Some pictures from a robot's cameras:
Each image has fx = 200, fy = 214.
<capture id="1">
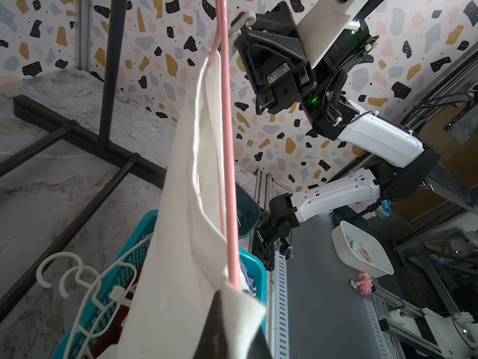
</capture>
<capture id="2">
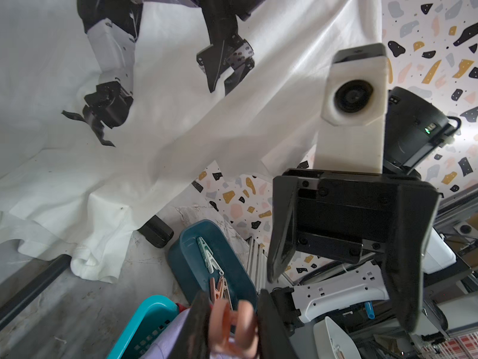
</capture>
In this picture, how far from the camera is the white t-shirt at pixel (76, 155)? 31.6 cm
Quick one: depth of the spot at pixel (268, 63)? 23.5 cm
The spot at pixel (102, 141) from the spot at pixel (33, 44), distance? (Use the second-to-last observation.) 33.2 cm
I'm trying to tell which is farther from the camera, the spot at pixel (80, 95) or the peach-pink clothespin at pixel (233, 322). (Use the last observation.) The spot at pixel (80, 95)
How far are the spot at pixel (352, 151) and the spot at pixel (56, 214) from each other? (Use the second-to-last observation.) 89.8 cm
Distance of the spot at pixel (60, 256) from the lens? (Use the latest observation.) 27.9 cm
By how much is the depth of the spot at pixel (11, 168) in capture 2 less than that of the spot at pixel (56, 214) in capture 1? 10.1 cm
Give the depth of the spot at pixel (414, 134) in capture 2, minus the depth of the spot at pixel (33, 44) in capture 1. -33.9 cm
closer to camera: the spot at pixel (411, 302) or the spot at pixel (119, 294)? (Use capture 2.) The spot at pixel (411, 302)
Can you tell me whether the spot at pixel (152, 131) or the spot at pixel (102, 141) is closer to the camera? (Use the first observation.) The spot at pixel (102, 141)
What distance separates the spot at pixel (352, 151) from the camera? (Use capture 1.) 78.6 cm
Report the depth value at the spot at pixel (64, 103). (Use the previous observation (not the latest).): 54.9 cm
